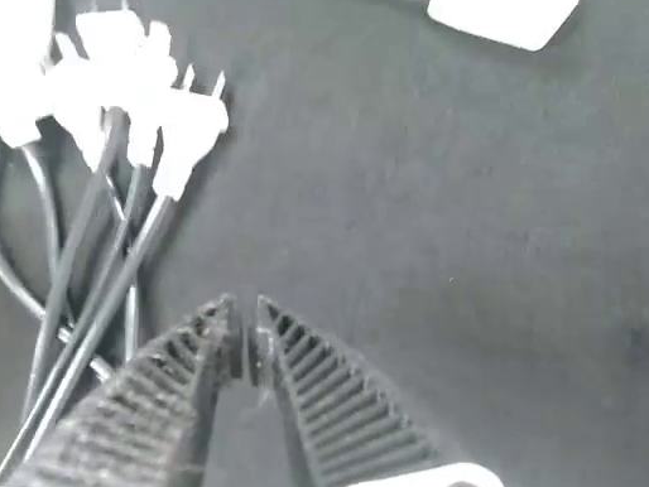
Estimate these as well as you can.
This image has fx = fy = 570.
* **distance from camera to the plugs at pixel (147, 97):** 21.2 centimeters
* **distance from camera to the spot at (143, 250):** 21.0 centimeters
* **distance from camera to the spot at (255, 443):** 19.7 centimeters
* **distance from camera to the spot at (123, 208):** 21.4 centimeters
